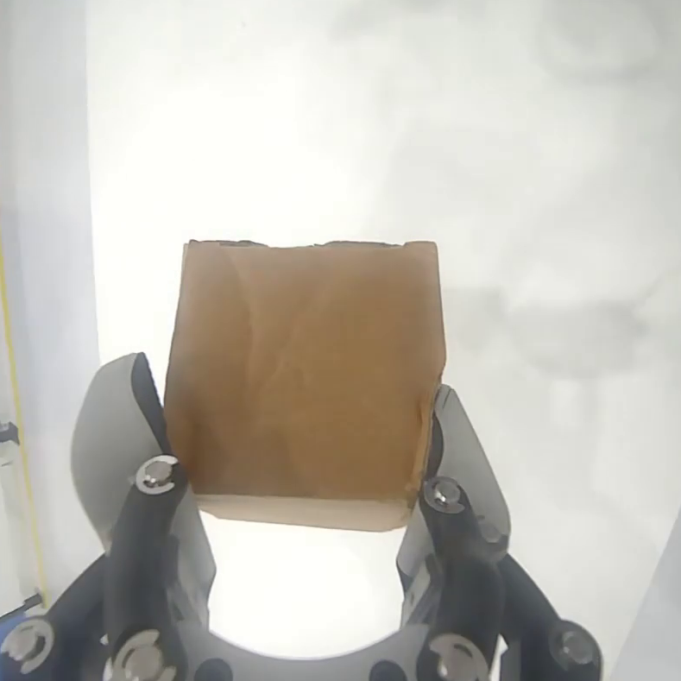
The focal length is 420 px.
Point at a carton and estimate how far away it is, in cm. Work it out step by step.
Location: (306, 388)
Edges: (165, 386), (438, 387)
Size in pixels = sqrt((438 - 165)^2 + (387 - 386)^2) = 273 px
True size: about 8.0 cm
Depth = focal length * true size / size in pixels = 420 * 8.0 / 273 = 12.3 cm
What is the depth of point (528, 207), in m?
0.227
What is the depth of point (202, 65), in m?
0.353
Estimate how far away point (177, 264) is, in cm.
42.3
